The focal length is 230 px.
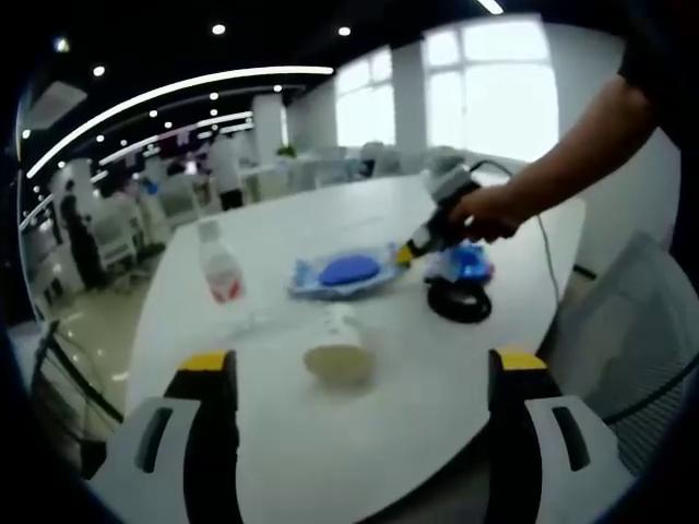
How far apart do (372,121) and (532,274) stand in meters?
3.918

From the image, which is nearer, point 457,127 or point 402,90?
point 457,127

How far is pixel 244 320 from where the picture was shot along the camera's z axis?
1.117 ft

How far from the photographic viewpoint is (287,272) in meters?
0.474

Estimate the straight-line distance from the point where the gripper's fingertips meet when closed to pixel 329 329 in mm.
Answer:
129

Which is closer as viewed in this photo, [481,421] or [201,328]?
[481,421]

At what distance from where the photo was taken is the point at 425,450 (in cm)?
16.0

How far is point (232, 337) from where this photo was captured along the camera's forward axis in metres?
0.304

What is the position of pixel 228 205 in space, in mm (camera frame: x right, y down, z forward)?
(-1566, -619, 2439)

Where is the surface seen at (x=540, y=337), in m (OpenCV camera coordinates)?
(0.276, 0.123, 0.258)

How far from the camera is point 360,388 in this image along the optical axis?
23.7 centimetres

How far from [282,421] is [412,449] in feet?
0.453

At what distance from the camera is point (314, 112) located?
4.725 m

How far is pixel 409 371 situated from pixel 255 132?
578.7 cm

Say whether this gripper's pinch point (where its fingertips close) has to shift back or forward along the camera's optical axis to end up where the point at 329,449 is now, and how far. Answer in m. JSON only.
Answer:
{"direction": "forward", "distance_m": 0.044}

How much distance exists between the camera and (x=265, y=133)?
4609 millimetres

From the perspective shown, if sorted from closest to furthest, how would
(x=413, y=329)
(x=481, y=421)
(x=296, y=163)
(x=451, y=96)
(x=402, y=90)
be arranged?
1. (x=481, y=421)
2. (x=413, y=329)
3. (x=296, y=163)
4. (x=451, y=96)
5. (x=402, y=90)

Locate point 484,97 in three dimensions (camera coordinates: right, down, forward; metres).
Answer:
(1.441, -1.832, 1.908)

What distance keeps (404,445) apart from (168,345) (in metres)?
0.380

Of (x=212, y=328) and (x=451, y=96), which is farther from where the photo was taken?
(x=451, y=96)

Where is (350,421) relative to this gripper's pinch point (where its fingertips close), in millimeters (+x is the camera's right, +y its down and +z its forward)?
(-7, 122, 74)

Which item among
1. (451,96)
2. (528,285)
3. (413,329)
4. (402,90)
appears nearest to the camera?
(413,329)

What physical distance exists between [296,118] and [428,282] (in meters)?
6.462

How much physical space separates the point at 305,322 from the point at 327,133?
202.79 inches

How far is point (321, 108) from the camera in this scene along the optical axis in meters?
4.458

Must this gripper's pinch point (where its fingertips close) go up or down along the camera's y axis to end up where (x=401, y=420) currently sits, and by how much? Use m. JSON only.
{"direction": "down", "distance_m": 0.120}

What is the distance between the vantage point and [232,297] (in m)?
0.286
